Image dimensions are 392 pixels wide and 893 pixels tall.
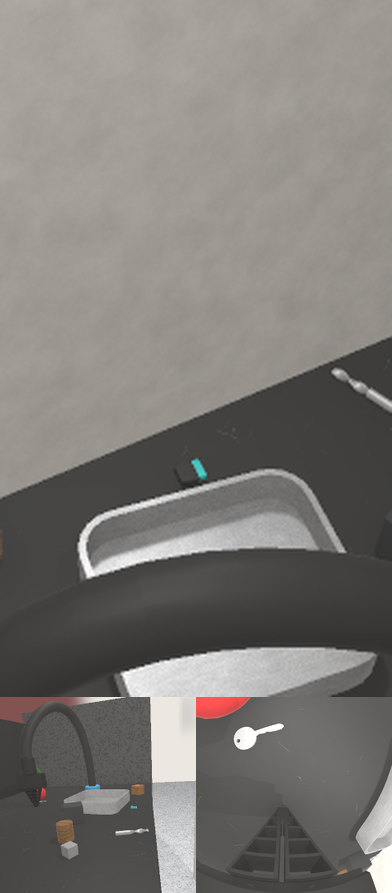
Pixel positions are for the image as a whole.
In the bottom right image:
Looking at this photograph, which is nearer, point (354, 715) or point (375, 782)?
point (354, 715)

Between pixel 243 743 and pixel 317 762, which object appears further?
pixel 317 762

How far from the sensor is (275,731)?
0.268ft

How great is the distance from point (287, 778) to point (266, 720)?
0.065 meters

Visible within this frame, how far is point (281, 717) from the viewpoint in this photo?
0.249 ft

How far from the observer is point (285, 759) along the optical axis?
3.76 inches

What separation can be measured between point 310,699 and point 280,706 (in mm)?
34

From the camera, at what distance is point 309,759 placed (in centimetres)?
9.8

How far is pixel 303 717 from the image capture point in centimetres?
7.8

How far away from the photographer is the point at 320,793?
0.117m

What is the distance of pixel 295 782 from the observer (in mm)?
108

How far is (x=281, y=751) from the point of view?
92 mm

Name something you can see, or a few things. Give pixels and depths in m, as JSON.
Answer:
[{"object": "cube", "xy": [358, 862], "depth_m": 0.198}, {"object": "key", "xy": [251, 735], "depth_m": 0.077}]

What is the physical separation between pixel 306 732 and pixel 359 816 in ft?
0.502

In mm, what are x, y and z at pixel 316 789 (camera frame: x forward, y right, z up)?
(114, 26, 6)

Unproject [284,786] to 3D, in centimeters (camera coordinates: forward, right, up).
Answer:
(10.8, -1.1, 0.9)

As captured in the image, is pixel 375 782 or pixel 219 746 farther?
pixel 375 782

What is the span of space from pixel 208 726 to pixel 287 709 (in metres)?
0.090
